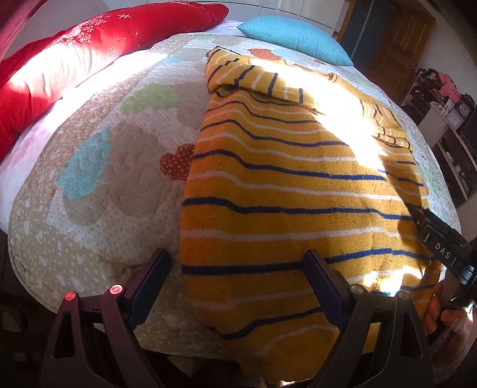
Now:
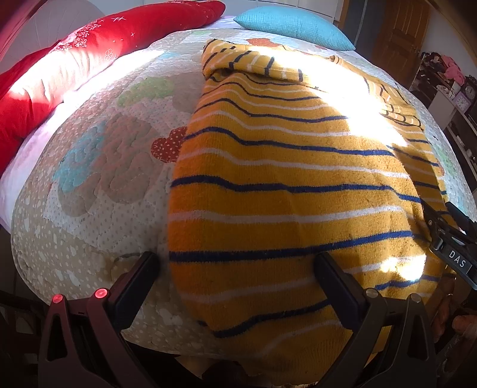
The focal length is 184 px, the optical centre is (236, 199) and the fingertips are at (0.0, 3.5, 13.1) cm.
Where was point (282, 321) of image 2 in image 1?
[276, 325]
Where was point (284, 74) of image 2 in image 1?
[286, 96]
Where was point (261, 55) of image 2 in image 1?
[264, 72]
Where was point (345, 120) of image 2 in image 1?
[339, 145]
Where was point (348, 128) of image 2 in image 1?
[341, 153]
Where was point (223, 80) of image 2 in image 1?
[227, 96]
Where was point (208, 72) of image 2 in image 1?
[213, 87]
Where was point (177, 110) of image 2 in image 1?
[183, 125]
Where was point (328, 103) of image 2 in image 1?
[324, 127]
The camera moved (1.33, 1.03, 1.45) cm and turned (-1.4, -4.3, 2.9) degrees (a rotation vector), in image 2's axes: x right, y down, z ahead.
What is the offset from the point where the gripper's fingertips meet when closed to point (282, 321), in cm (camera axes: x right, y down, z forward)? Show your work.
Same point in image 1: (276, 325)
Lens distortion: too large to triangulate
Depth by eye ≈ 8.5 cm
Right of the camera ≈ 2.6 cm
Down from the camera ≈ 6.9 cm
From the fingertips = (right, down, depth) - fingertips = (2.6, 6.9, 8.5) - (0.0, 3.5, 13.1) = (2.6, 3.4, -4.6) cm
Would closing now pinch that exact spot? no
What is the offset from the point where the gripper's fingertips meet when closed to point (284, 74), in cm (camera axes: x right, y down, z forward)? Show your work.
Same point in image 1: (286, 96)
Lens distortion: too large to triangulate
Depth by eye ≈ 18.6 cm
Right of the camera ≈ 6.0 cm
Down from the camera ≈ -15.7 cm
From the fingertips = (right, down, depth) - fingertips = (6.0, -15.7, 18.6) - (0.0, 3.5, 13.1) = (6.0, -19.2, 5.5) cm
Would closing now pinch that exact spot? no
